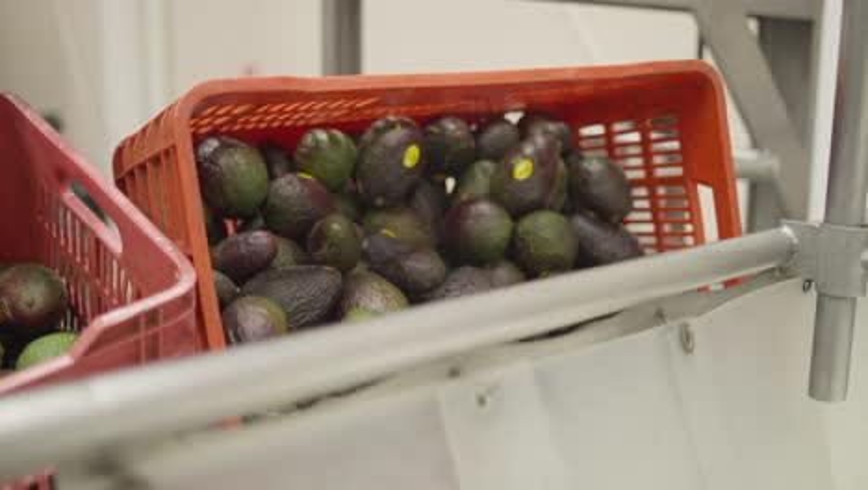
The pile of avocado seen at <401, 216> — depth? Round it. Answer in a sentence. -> It's roughly 51 in from the lens.
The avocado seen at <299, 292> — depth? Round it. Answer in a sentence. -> It's roughly 46 in from the lens.
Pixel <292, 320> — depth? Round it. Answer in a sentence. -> It's roughly 45 in from the lens.
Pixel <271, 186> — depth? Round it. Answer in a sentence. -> It's roughly 49 in from the lens.
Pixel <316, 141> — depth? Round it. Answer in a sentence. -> It's roughly 50 in from the lens.
